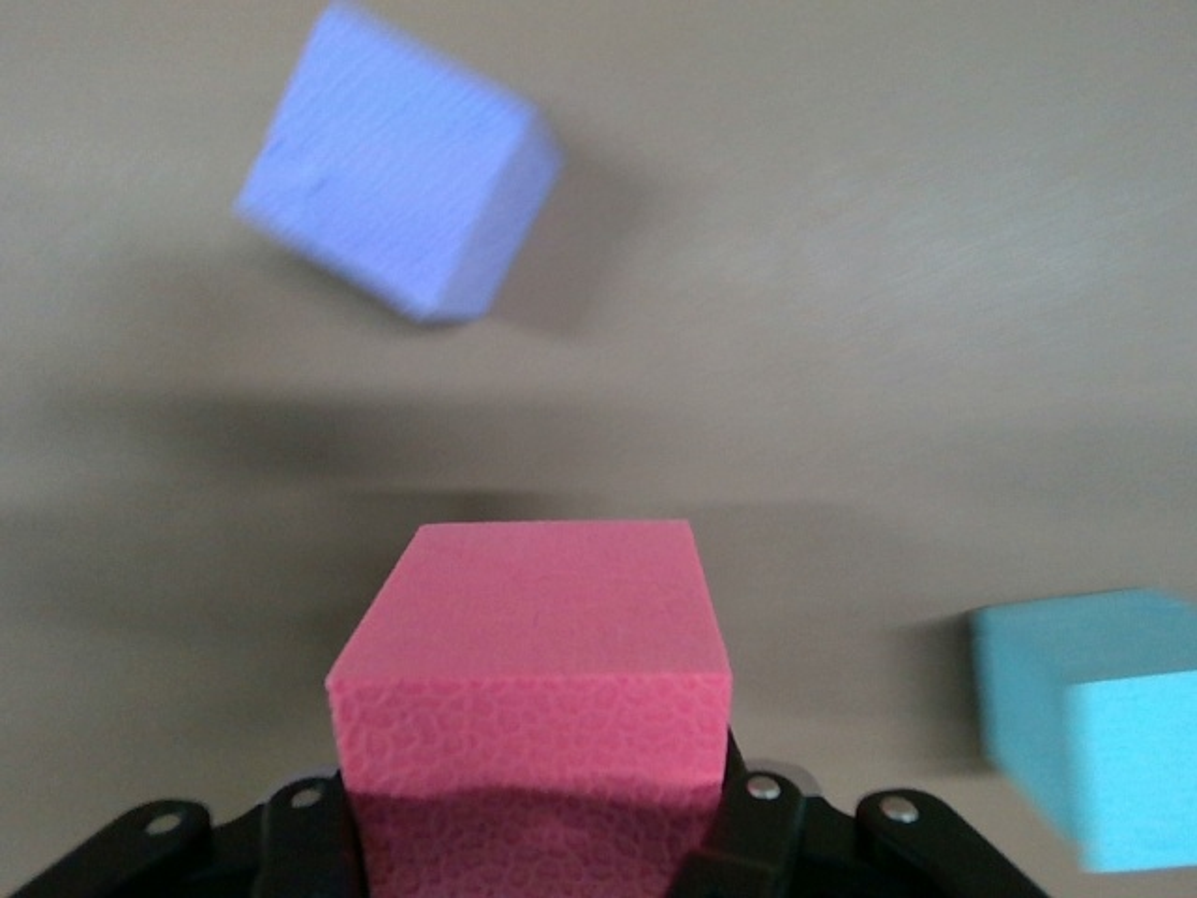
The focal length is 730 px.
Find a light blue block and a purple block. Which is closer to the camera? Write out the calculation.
Light blue block: at (1104, 719), depth ≈ 21.1 cm
Purple block: at (397, 158), depth ≈ 18.1 cm
Depths: 18.1 < 21.1
Closer: purple block
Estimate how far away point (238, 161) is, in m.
0.249
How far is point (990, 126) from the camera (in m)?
0.234
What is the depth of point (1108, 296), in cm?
23.9
